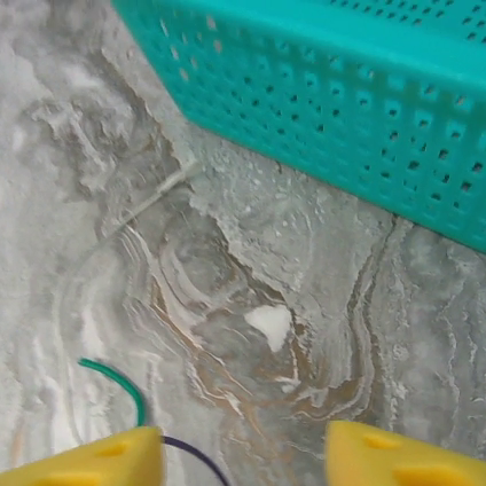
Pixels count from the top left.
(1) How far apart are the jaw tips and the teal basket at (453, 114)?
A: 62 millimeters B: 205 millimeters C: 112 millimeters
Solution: C
